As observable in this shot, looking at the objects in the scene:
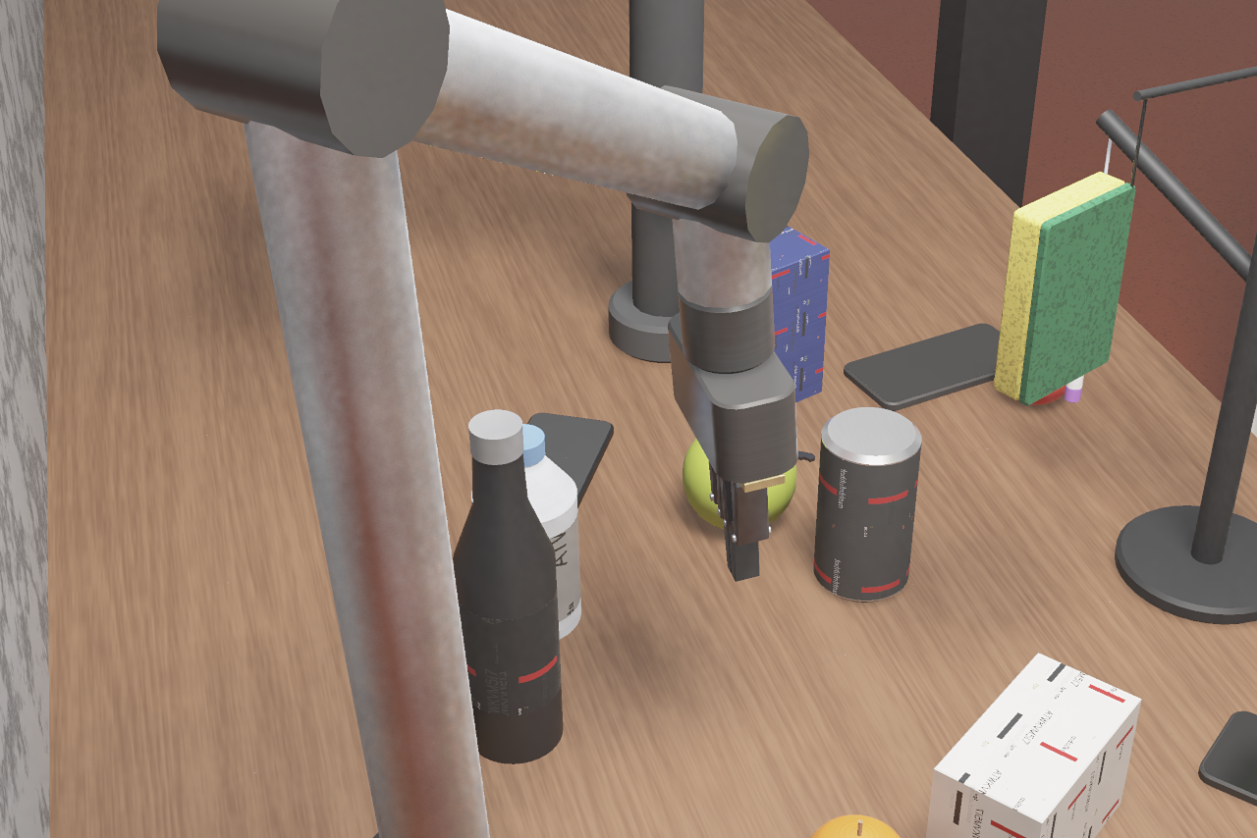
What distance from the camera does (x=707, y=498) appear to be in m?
1.242

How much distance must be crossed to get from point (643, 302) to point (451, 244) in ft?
0.871

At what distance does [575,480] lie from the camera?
132.0 cm

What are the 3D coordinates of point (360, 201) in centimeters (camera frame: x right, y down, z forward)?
(-9.1, -7.4, 60.0)

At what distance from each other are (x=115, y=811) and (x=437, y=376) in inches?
19.99

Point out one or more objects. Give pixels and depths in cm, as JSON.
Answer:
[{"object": "sponge", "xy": [1063, 287], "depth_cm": 96.1}, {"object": "phone", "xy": [928, 367], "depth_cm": 144.6}]

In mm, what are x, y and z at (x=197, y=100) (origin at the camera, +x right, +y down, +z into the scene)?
(-144, -107, 591)

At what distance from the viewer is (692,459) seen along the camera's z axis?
4.108ft

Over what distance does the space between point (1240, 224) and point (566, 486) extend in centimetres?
266.6

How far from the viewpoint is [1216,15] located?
4.396 meters

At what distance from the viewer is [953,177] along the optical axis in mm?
1759

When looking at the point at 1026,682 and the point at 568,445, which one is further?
the point at 568,445

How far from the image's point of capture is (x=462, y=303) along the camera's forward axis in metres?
1.560

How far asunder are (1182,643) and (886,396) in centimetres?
33.3

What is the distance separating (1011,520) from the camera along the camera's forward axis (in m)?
1.285

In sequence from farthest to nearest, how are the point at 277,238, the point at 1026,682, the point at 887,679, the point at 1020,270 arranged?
the point at 887,679 → the point at 1026,682 → the point at 1020,270 → the point at 277,238

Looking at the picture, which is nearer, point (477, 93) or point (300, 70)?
point (300, 70)

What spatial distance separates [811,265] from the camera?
1355 mm
